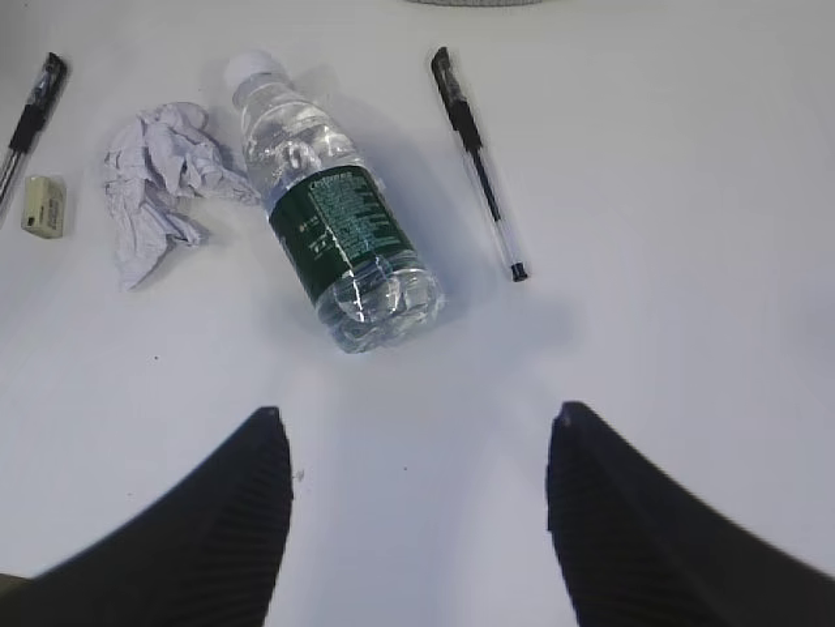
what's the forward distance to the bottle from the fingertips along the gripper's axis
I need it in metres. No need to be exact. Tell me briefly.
0.20 meters or so.
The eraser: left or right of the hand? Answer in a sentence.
The answer is left.
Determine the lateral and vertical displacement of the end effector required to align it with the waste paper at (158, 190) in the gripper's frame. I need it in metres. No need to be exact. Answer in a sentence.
Move the gripper 0.14 meters left and 0.03 meters down.
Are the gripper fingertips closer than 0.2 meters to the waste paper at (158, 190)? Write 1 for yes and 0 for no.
0
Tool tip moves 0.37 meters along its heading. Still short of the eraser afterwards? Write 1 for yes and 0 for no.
0
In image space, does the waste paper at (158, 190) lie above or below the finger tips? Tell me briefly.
In the photo, the waste paper at (158, 190) is above the finger tips.
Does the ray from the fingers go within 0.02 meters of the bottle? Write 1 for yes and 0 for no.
0
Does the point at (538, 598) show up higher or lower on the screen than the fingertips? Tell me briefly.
In the image, the point at (538, 598) appears lower than the fingertips.
